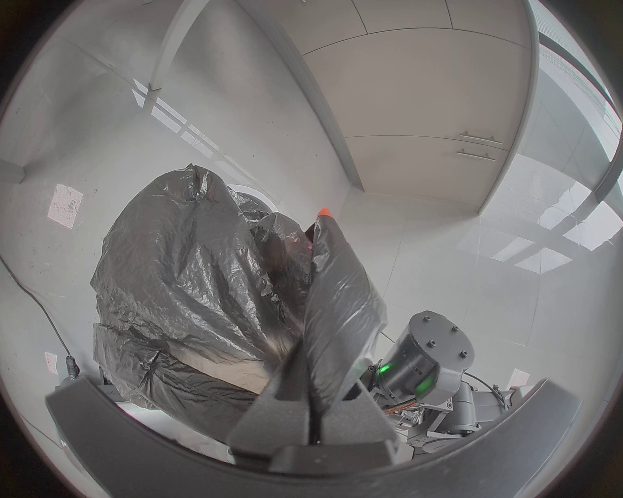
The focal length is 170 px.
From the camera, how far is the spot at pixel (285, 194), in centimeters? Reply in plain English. In this image, the depth of the spot at pixel (285, 194) is roughly 63.5 cm.
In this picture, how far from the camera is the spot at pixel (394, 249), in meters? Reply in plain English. From the lens, the spot at pixel (394, 249) is about 0.805 m away.
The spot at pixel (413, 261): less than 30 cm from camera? no
